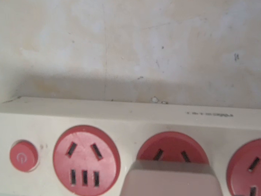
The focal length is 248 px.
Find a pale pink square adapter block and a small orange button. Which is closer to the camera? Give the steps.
Pale pink square adapter block: pixel (169, 190), depth ≈ 9.2 cm
Small orange button: pixel (23, 156), depth ≈ 12.9 cm
Depths: 9.2 < 12.9
Closer: pale pink square adapter block
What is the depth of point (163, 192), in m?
0.091
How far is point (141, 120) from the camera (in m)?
0.121
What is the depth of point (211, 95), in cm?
14.2
